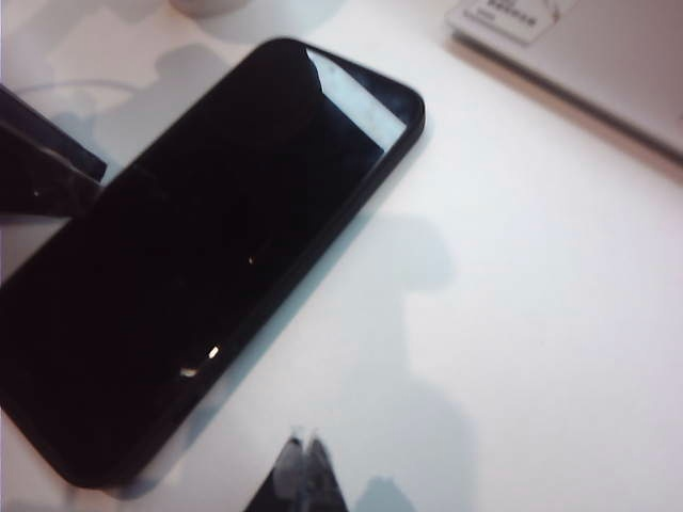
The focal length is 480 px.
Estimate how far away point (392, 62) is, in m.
0.194
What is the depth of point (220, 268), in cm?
15.2
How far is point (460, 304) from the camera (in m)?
0.145
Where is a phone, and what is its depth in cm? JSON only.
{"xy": [204, 256], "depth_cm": 15.5}
